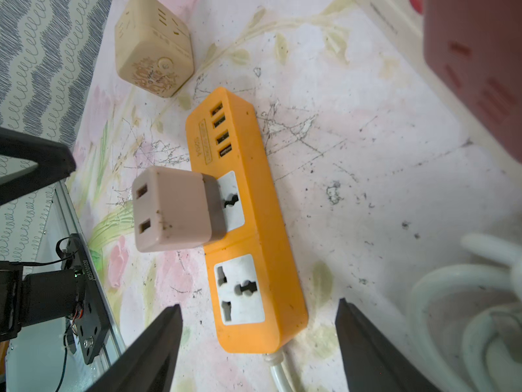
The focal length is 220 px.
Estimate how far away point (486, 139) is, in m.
0.095
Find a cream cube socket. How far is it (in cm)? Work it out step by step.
Pixel: (153, 46)
Endpoints: (115, 48), (191, 48)
Apparent span = 191 − 115 = 76 px
Actual span ≈ 7.0 cm
Distance = focal length × actual span / apparent span = 220 × 7.0 / 76 = 20.3 cm
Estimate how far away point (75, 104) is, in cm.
48.3
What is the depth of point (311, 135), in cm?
14.4
